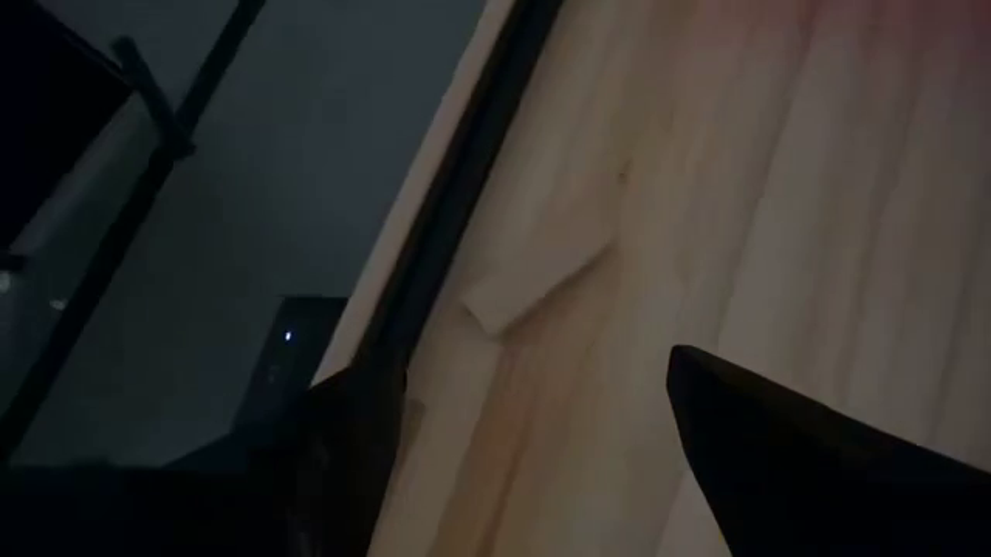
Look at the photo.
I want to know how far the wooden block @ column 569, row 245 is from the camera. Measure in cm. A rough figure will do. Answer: Estimated at 24 cm.
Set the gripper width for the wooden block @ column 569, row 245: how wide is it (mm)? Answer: I'd say 25 mm.
